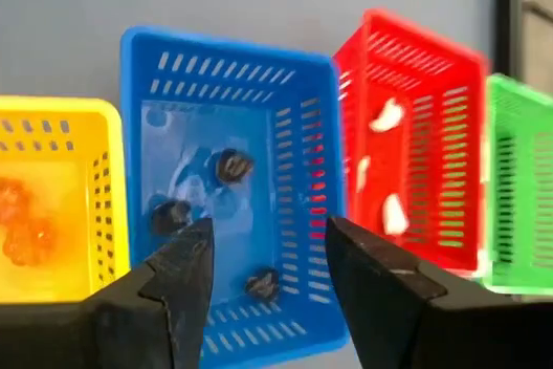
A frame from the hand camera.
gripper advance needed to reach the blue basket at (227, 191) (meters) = 0.10
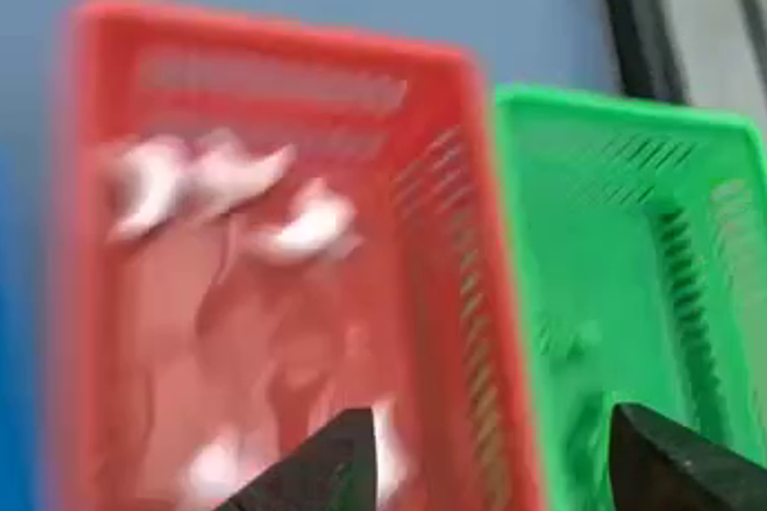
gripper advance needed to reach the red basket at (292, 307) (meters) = 0.12
